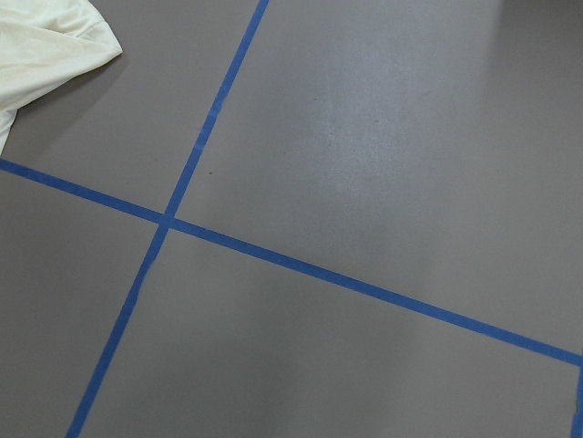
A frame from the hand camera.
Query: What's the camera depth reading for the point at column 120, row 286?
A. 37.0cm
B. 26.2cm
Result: A. 37.0cm
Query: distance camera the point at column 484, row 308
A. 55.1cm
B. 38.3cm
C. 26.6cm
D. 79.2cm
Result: B. 38.3cm
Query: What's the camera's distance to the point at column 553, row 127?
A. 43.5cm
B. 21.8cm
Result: A. 43.5cm
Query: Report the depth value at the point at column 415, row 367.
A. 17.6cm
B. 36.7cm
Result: B. 36.7cm
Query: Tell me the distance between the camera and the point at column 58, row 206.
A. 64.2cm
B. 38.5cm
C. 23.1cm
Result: B. 38.5cm
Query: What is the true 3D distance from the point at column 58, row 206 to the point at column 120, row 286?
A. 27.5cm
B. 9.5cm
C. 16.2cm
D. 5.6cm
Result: B. 9.5cm
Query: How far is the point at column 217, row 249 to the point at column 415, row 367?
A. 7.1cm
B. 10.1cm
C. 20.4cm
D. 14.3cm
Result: C. 20.4cm
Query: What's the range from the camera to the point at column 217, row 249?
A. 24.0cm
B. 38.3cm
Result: B. 38.3cm
